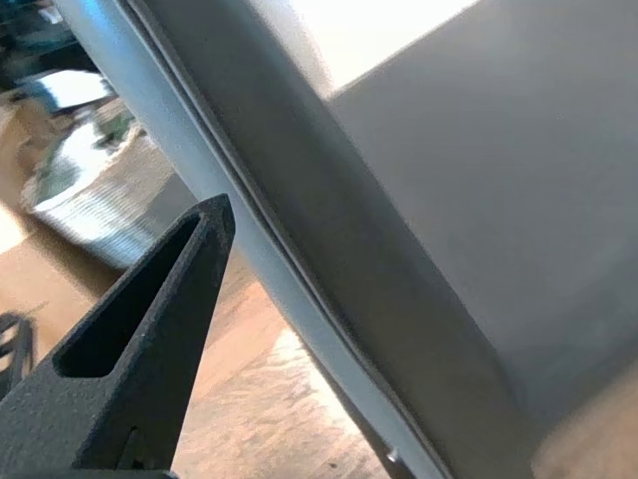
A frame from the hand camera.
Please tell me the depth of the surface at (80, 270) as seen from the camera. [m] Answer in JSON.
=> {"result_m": 1.37}
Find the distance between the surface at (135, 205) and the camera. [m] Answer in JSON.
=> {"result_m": 1.31}
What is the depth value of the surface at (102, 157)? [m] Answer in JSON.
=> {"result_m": 1.33}
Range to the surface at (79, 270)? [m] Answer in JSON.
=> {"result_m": 1.37}
